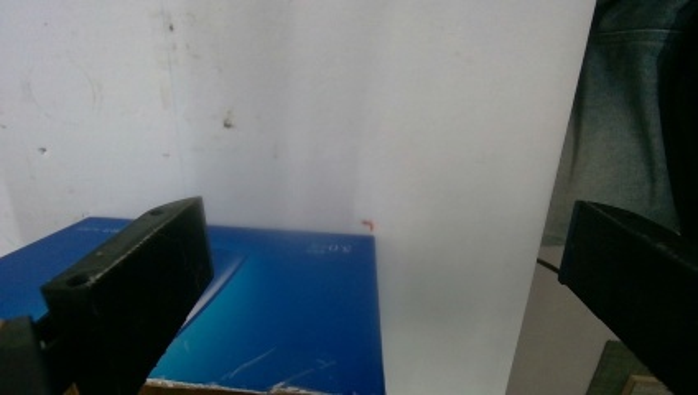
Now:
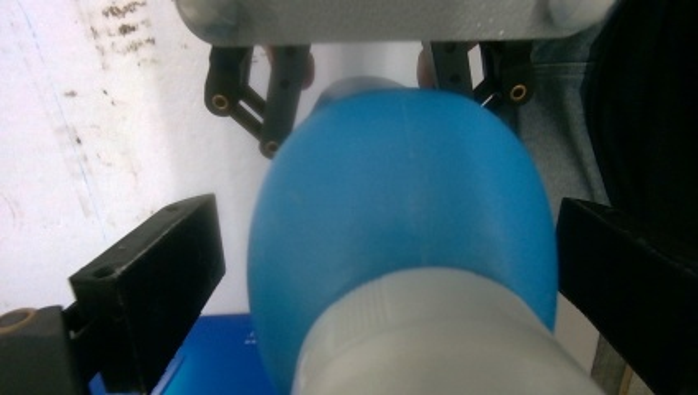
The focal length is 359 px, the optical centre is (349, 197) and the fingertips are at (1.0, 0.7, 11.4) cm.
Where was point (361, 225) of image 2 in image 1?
out of view
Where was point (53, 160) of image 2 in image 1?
[143, 45]
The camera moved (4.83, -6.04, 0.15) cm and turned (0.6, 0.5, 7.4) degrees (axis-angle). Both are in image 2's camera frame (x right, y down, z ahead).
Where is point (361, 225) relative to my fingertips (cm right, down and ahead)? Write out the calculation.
In image 1: out of view, so can't triangulate
Depth by eye: about 7.4 cm
Right of the camera = (x - centre x) * depth / focal length = (361 - 349) * 7.4 / 359 = 0.2 cm
Down from the camera = (y - centre y) * depth / focal length = (225 - 197) * 7.4 / 359 = 0.6 cm
Offset = (right, down, depth) - fingertips = (0.2, 0.6, 7.4) - (1.0, 0.7, 11.4) = (-0.8, -0.1, -4.0) cm
Would the fingertips close on that exact spot? maybe
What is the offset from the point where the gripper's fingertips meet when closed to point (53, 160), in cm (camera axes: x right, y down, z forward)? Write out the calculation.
In image 1: (143, 45)
Lens distortion: small
With the camera's turn undone = (143, 45) rotated by (-0.6, -0.5, -7.4) degrees = (122, 77)
Shift in y = 77 - 160 = -83 px
Pixels from centre = 77 - 197 = -120 px
Depth = (focal length * move down - pixels from centre * move ahead) / shift = (359 * (-6.04) - (-120) * 0.15) / (-83) = (-2168.36 - (-18)) / (-83) = -2150.36 / (-83) = 25.9 cm
Right of the camera: about -21.6 cm
Down from the camera: about -2.7 cm
Offset = (right, down, depth) - fingertips = (-21.6, -2.7, 25.9) - (1.0, 0.7, 11.4) = (-22.6, -3.4, 14.5) cm
Would the fingertips close on that exact spot? no
